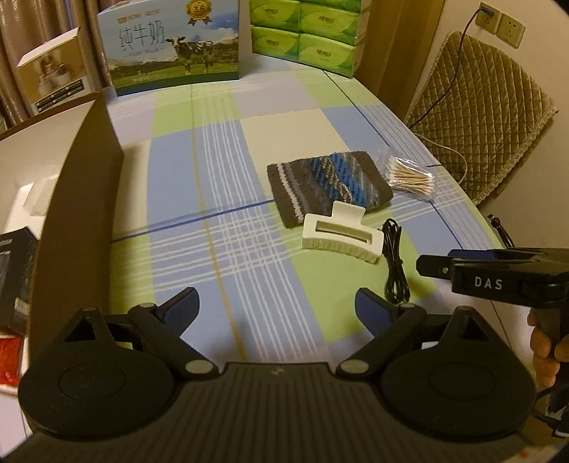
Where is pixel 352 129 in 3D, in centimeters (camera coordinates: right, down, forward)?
(12.4, -16.1, 41.0)

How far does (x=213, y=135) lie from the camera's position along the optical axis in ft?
1.238

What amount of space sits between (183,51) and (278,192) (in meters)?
0.363

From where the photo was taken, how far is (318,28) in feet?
1.483

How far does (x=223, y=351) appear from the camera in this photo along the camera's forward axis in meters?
0.216

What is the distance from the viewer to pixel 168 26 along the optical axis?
351mm

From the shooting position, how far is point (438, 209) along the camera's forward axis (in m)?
0.328

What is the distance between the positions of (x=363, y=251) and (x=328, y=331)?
0.287ft

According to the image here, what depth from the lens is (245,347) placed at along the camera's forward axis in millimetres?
221

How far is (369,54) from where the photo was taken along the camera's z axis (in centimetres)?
66.1

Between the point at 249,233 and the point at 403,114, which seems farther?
the point at 403,114

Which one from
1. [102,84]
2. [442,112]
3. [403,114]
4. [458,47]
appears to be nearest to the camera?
[102,84]

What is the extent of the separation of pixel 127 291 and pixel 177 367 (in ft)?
0.738

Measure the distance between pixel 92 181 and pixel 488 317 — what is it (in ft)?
1.602

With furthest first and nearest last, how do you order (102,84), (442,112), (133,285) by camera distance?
(442,112)
(102,84)
(133,285)

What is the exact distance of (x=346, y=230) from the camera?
273 mm

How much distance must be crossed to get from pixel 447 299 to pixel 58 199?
40.1 cm

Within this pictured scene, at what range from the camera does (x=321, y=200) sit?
294 mm

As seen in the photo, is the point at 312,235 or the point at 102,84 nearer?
the point at 312,235

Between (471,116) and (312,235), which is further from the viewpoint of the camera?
(471,116)

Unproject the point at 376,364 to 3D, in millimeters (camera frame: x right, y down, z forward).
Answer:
(26, 37, 61)

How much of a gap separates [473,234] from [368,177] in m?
0.184

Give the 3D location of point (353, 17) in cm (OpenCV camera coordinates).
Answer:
(15.0, -42.0, 39.4)
